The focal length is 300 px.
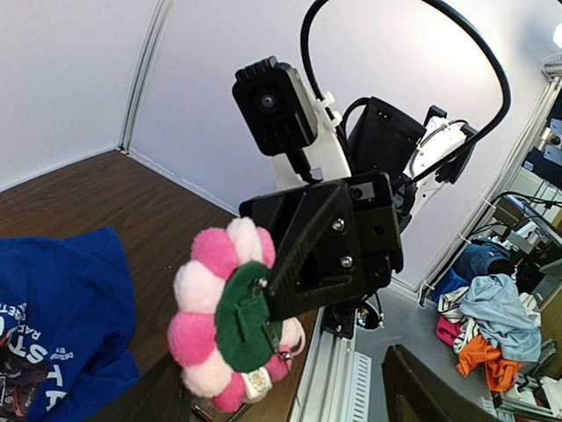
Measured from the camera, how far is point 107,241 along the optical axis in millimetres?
481

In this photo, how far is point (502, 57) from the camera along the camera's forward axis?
527 millimetres

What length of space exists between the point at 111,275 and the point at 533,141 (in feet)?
3.202

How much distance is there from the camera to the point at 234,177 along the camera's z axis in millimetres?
808

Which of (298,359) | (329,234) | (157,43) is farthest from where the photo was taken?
(157,43)

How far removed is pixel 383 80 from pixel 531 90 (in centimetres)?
40.7

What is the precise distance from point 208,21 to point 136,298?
2.257 ft

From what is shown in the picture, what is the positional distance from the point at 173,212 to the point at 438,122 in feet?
1.909

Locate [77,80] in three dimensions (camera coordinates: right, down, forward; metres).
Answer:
(-0.503, -0.324, 0.539)

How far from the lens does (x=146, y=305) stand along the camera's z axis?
42.8 centimetres

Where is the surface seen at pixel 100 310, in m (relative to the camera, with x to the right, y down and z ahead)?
(-0.279, 0.141, 0.368)

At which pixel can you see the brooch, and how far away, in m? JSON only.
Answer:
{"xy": [230, 317], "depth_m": 0.090}

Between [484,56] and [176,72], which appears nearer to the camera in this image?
[484,56]

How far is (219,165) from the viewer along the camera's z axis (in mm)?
806

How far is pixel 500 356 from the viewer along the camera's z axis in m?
0.558

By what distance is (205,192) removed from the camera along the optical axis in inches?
32.95

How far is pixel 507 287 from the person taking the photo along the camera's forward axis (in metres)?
0.610
